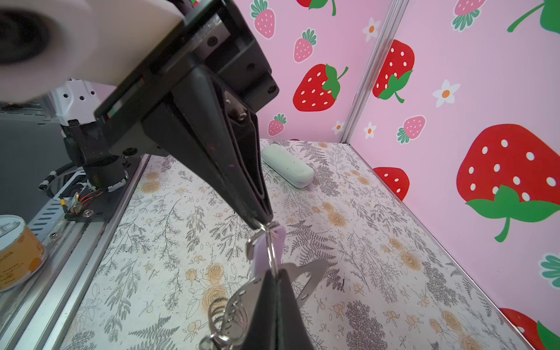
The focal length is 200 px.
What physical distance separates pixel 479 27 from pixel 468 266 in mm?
515

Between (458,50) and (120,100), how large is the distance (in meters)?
0.703

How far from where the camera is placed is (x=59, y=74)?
61 mm

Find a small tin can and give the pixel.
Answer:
(17, 251)

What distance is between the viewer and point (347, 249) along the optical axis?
424 mm

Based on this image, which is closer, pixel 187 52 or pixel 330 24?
pixel 187 52

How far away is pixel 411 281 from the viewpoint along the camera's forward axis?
39.5 centimetres

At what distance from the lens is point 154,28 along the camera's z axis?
89mm

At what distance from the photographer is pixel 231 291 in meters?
0.322

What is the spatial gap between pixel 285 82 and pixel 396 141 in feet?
1.391

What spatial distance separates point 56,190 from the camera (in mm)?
405

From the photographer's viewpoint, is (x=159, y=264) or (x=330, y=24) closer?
(x=159, y=264)

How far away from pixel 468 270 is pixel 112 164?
0.818 meters

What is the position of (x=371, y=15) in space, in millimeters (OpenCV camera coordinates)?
(310, -475, 638)

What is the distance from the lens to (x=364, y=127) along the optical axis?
786 mm

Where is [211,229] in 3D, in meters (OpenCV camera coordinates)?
(-0.134, 0.113, 0.404)

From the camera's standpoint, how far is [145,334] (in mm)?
263

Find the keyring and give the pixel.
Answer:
(270, 253)
